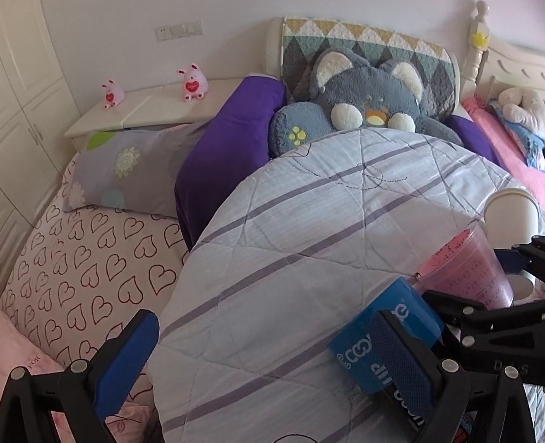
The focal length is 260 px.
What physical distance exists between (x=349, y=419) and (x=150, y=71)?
148.9 centimetres

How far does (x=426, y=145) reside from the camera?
0.309m

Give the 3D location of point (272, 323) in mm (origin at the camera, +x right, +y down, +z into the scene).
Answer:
(0, 71, 168)

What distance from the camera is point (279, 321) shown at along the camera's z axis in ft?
0.555

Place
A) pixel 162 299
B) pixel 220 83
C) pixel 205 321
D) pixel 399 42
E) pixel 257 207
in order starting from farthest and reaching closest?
1. pixel 220 83
2. pixel 399 42
3. pixel 162 299
4. pixel 257 207
5. pixel 205 321

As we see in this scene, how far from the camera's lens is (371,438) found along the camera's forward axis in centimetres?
11.2

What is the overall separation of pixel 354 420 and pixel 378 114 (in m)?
0.782

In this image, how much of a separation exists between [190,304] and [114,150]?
0.900 meters

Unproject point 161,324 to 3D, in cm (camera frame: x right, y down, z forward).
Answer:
(-9.0, 8.2, 18.0)

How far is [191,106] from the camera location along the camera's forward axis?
920 mm

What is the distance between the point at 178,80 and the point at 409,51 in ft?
3.489

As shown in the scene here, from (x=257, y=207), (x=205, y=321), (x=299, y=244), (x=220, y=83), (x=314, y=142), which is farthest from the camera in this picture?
(x=220, y=83)

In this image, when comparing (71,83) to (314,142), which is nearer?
(314,142)

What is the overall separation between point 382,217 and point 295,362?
0.498 feet

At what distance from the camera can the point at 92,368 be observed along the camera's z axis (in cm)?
5.8

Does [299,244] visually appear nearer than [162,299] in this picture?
Yes

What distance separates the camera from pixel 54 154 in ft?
3.840

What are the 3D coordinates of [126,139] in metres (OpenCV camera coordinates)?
(-0.558, -0.327, 0.838)

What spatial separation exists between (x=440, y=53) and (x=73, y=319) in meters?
1.587

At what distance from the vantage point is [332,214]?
0.230 m

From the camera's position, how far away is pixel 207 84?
1060mm

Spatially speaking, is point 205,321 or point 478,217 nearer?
point 205,321

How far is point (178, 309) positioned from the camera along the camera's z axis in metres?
0.181
